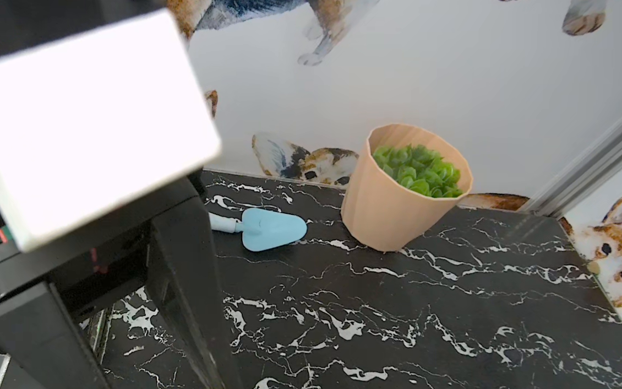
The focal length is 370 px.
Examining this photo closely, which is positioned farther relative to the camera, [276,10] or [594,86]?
[594,86]

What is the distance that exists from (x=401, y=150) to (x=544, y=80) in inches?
9.00

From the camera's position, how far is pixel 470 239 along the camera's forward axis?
2.113 feet

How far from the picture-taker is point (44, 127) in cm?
4.1

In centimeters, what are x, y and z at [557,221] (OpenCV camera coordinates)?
(38.9, 5.0, 73.9)

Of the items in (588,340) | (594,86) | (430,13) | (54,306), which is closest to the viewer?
(54,306)

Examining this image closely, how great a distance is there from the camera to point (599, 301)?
64.0 centimetres

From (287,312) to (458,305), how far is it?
23.6 cm

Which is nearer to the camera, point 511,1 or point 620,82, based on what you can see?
point 511,1

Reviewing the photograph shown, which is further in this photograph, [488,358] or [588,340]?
[588,340]

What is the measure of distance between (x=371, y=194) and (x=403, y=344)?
176 mm

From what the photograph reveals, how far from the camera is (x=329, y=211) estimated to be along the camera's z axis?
1.939ft

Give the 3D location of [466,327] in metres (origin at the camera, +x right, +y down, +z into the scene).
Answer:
(0.191, 0.162, 0.528)

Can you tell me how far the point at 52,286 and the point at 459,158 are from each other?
535mm

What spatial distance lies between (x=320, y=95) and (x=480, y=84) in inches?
8.39

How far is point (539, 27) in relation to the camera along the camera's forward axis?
567mm

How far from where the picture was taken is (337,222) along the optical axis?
0.582m

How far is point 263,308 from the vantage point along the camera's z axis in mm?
446

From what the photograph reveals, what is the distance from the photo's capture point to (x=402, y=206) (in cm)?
49.4

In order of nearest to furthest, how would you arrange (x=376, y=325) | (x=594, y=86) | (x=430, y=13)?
(x=376, y=325) → (x=430, y=13) → (x=594, y=86)

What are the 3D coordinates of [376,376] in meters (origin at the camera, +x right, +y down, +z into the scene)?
(0.072, 0.195, 0.438)

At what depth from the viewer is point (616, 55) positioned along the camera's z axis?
61.1 cm

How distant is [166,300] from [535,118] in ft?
2.147
